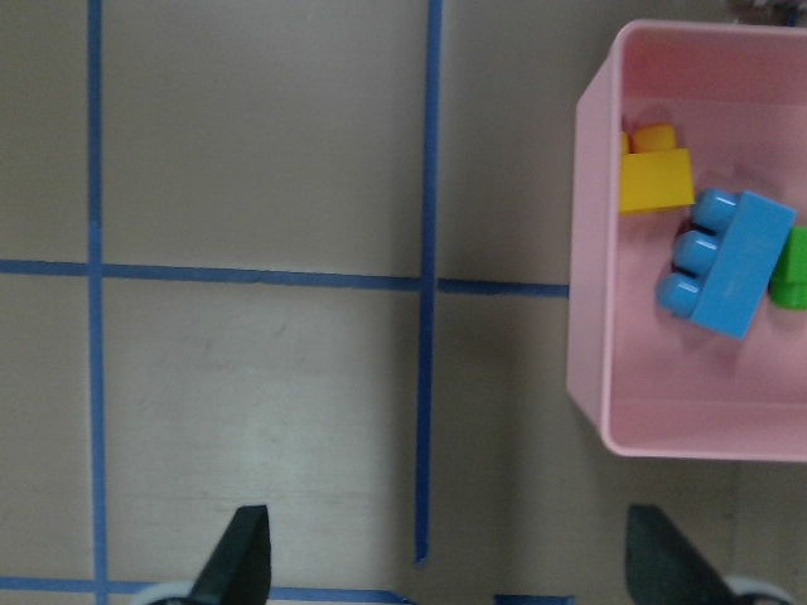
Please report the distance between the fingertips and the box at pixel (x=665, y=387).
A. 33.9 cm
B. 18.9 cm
A.
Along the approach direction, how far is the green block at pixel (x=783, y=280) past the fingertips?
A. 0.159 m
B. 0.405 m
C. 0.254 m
C.
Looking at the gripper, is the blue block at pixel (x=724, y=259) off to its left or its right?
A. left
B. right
B.
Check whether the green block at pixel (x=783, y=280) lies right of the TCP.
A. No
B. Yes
B.
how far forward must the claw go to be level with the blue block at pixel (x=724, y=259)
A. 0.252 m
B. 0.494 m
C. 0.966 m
A.
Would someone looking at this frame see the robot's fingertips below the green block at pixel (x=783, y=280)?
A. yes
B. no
A.
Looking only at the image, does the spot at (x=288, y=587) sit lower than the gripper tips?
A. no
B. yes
B.
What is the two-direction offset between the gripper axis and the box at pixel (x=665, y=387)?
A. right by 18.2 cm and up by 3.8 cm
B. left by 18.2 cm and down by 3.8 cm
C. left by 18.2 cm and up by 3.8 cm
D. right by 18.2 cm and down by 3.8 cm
D.
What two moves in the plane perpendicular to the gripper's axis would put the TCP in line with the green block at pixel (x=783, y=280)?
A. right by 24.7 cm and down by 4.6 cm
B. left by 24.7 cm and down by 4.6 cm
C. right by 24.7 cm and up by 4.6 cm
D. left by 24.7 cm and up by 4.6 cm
C.
